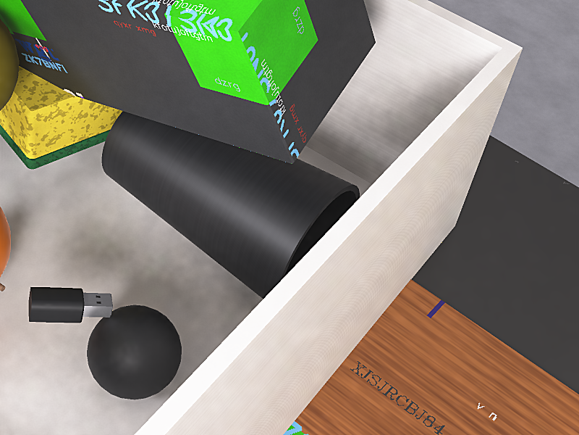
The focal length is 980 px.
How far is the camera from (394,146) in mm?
502

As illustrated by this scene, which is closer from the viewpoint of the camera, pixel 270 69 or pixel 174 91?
pixel 270 69

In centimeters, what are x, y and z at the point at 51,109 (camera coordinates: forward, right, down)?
(44.5, -10.8, -4.9)

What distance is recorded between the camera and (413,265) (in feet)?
1.567

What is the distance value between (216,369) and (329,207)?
184mm

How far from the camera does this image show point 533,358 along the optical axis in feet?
1.536

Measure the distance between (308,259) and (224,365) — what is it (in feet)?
0.172

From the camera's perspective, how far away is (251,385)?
337mm

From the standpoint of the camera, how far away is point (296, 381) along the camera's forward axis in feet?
1.287

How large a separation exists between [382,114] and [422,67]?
0.041 m

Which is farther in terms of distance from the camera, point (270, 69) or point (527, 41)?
point (527, 41)

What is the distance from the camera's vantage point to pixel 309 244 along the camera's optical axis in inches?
18.92

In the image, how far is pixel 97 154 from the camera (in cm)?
51.8

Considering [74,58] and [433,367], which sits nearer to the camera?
[74,58]

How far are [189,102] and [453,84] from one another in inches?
5.24

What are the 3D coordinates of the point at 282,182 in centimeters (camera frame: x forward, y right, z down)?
(43.0, -0.3, -1.5)

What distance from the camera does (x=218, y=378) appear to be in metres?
0.301
